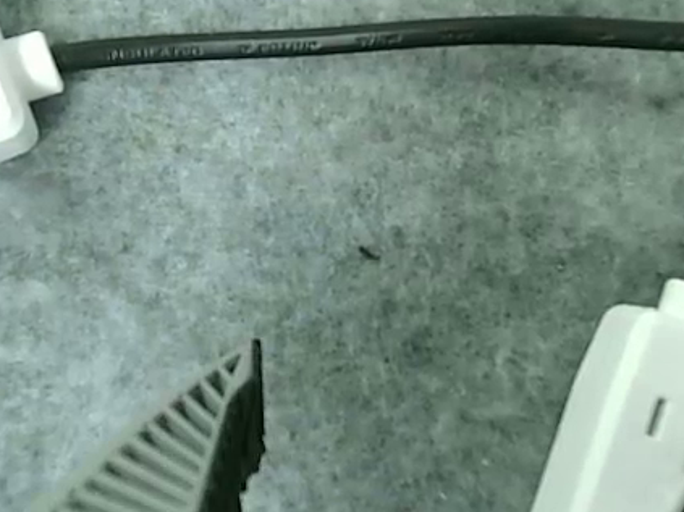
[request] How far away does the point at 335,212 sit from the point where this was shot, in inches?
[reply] 5.8 in
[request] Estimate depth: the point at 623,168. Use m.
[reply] 0.152 m
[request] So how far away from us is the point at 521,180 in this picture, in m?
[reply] 0.150 m
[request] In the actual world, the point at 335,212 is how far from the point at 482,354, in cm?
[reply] 4.2 cm
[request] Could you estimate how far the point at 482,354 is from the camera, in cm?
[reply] 14.9 cm
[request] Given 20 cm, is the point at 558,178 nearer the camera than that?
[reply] Yep
